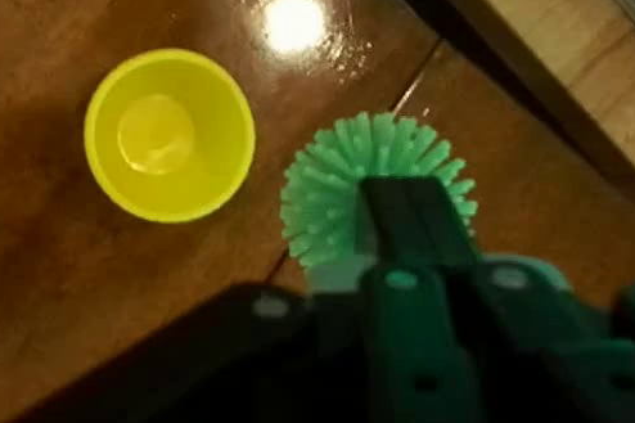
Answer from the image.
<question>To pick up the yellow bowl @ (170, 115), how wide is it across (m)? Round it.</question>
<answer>It's about 0.06 m across.</answer>
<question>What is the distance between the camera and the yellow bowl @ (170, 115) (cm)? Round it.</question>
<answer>It's roughly 35 cm from the lens.</answer>
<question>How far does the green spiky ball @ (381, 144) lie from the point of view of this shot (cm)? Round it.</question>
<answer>Roughly 18 cm.</answer>
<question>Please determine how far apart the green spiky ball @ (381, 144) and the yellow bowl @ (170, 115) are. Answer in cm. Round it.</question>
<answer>About 18 cm apart.</answer>
